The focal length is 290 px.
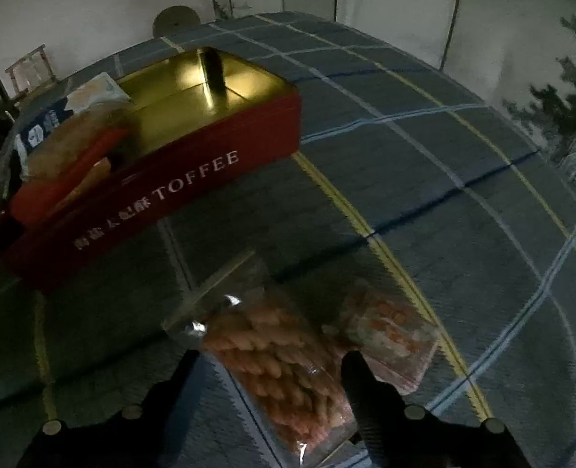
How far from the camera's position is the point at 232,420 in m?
0.114

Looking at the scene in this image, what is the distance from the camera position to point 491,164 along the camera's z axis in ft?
0.779

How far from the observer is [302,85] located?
11.85 inches

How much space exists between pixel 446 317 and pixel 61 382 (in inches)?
9.17

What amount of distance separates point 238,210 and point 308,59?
29.3 centimetres

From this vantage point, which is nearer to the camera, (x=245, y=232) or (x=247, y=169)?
(x=245, y=232)

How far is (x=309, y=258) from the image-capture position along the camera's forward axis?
0.549 ft

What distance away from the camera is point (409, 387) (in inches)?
4.22

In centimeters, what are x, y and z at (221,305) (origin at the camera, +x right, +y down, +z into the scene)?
(-3.2, 3.4, 13.3)

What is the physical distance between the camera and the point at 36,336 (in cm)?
13.0

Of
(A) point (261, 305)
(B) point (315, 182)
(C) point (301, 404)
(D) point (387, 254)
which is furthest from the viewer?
(B) point (315, 182)

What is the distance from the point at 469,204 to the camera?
0.199 meters

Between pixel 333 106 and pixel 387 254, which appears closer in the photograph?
pixel 387 254

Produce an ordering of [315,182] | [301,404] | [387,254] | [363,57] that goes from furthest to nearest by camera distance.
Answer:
[363,57]
[315,182]
[387,254]
[301,404]

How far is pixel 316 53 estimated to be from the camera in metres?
0.374

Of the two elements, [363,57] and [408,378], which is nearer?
[408,378]

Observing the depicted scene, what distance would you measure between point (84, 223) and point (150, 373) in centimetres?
9.7

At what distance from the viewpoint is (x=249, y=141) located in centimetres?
18.9

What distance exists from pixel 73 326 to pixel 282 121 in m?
0.194

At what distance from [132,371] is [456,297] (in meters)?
0.192

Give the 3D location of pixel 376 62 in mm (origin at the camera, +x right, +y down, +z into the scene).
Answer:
(133, -262, 366)

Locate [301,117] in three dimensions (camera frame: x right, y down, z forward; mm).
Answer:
(14, -110, 256)

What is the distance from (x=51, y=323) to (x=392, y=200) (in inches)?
9.81
